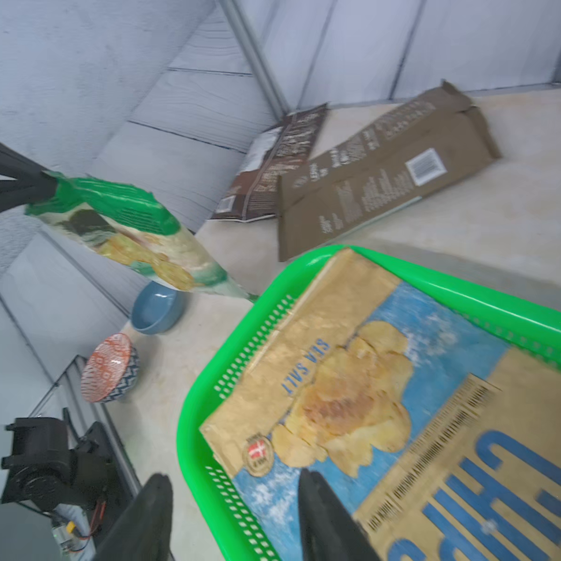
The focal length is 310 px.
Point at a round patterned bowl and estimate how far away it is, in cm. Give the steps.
Location: (112, 367)
Edges: (83, 396), (134, 347)
Span in the image = √((134 − 83)² + (396 − 347)²) = 71 px
Physical span ≈ 11.2 cm
Depth = focal length × physical span ÷ span in the image = 310 × 11.2 ÷ 71 = 48.9 cm
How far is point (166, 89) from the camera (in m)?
0.612
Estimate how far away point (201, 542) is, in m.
0.352
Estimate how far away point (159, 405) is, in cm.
48.4
